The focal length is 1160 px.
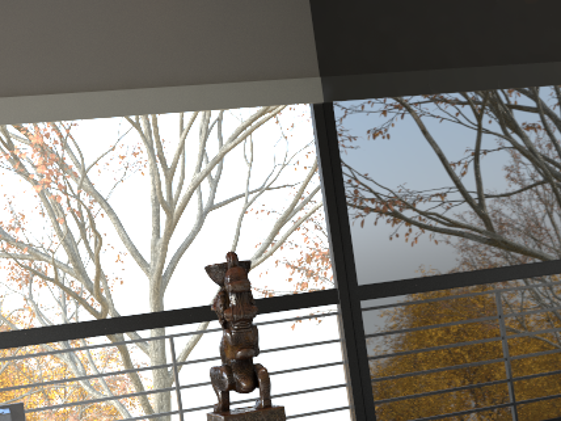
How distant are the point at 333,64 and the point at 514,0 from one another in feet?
7.50

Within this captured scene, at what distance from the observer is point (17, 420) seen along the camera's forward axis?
5.78 metres

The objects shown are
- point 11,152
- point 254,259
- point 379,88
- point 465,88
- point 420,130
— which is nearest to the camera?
point 465,88

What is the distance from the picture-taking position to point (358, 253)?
658 cm

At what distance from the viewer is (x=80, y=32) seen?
6619 millimetres

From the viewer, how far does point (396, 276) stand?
6.02 m

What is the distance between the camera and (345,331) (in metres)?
6.78

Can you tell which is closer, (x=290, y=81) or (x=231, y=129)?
(x=290, y=81)

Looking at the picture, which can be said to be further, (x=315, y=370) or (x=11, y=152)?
(x=11, y=152)

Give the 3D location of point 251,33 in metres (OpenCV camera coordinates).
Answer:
(-0.17, -1.03, 6.86)

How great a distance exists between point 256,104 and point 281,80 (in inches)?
8.3

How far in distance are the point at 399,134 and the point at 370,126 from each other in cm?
42

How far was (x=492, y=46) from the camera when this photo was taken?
4.68 m

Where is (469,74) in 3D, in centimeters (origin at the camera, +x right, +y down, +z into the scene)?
(80, -58, 491)

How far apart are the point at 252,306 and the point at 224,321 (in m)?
0.06

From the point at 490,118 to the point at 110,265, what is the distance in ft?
13.5

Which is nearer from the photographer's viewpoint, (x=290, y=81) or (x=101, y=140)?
(x=290, y=81)

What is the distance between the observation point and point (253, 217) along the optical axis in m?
8.81

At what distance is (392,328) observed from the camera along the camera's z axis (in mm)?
6158

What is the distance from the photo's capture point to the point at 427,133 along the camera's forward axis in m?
5.42

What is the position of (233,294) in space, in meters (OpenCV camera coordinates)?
(-0.09, 0.16, 2.20)

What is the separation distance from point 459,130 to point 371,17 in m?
1.16

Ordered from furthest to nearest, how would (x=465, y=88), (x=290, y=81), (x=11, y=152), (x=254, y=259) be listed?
(x=254, y=259) → (x=11, y=152) → (x=290, y=81) → (x=465, y=88)
